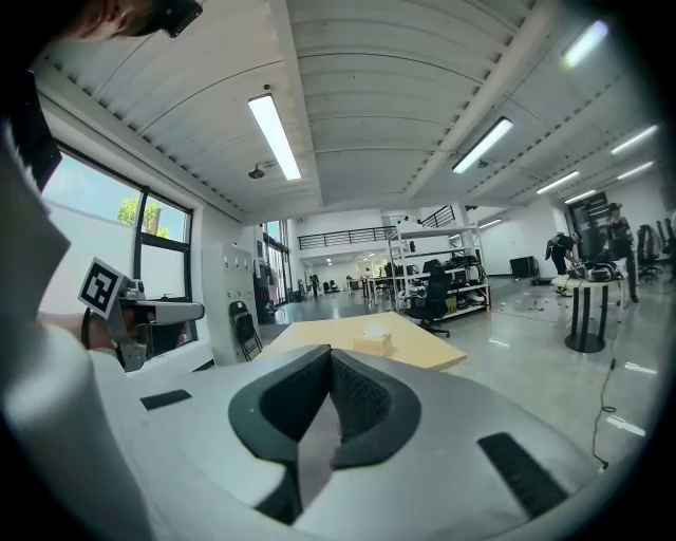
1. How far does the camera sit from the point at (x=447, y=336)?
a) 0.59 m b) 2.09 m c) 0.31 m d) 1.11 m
b
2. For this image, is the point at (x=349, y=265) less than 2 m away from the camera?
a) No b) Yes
a
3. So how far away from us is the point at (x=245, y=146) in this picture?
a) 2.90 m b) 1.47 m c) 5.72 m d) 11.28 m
b
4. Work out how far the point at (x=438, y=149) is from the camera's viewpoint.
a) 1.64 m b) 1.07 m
a
